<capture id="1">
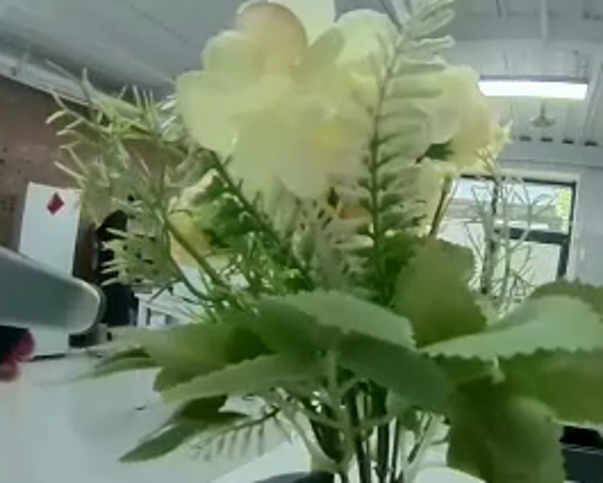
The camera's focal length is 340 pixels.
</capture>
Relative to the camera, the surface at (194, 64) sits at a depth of 3.3 meters.
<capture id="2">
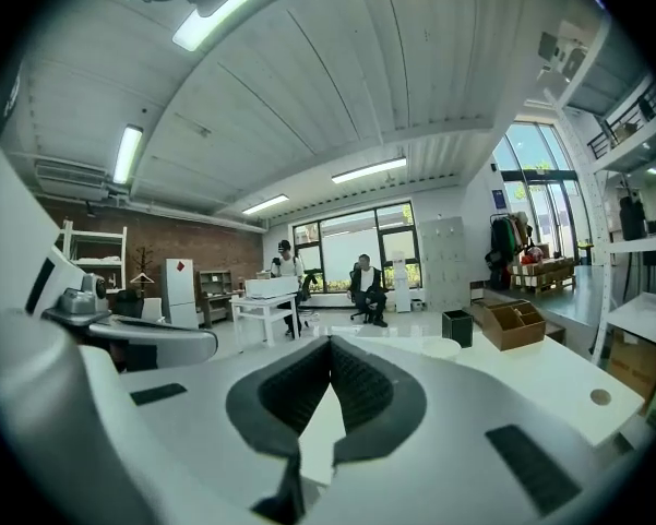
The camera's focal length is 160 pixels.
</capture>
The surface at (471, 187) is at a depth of 2.8 meters.
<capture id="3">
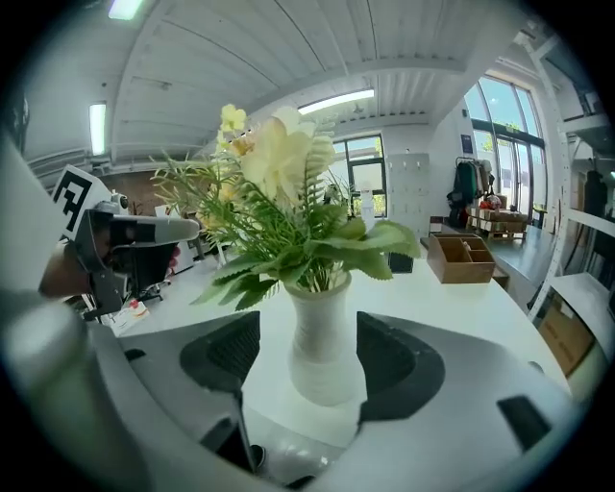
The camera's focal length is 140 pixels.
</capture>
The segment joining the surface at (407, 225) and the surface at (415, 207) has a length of 0.4 meters.
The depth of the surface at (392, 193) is 2.6 meters.
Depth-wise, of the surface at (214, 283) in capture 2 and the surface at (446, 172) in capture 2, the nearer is the surface at (446, 172) in capture 2.
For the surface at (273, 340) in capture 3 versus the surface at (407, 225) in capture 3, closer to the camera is the surface at (273, 340) in capture 3.
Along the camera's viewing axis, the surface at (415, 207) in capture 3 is 2.5 meters out.
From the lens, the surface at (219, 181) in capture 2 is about 2.5 meters away.
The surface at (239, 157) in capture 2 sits 2.0 meters from the camera.
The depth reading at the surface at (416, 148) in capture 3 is 2.5 meters.
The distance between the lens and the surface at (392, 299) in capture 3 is 0.3 meters.
